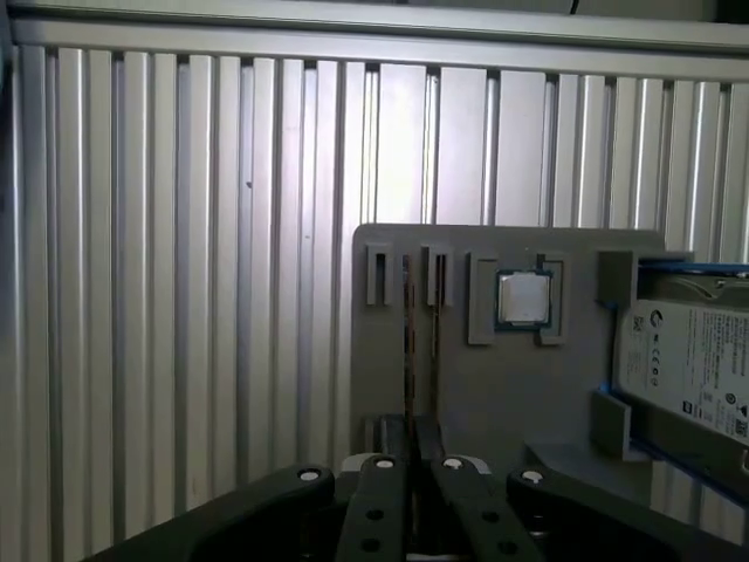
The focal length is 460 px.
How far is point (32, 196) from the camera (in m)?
0.286
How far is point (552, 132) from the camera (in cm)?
30.1
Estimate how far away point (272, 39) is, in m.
0.286
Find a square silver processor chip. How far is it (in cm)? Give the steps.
Position in the image: (523, 289)
Edge pixels: (497, 298), (549, 298)
Size in the image = 549 - 497 = 52 px
Real size ≈ 3.3 cm
Depth = focal length × real size / size in the image = 460 × 3.3 / 52 = 29.2 cm
